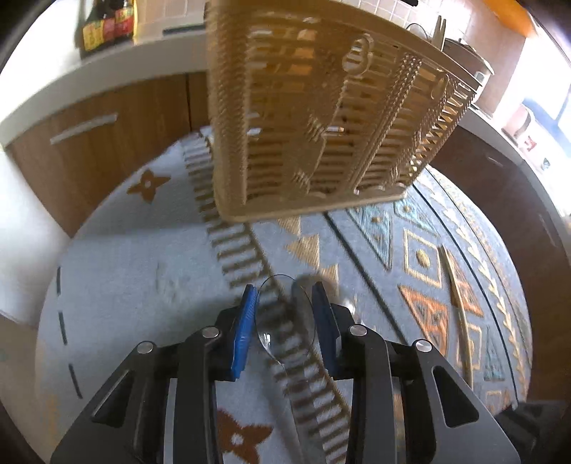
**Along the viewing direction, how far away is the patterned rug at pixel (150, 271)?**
Roughly 12.8 cm.

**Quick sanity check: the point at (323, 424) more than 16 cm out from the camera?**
No

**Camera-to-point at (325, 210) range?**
It's roughly 17.2 cm from the lens.

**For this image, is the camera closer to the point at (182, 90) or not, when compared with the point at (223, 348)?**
No

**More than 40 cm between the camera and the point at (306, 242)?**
No

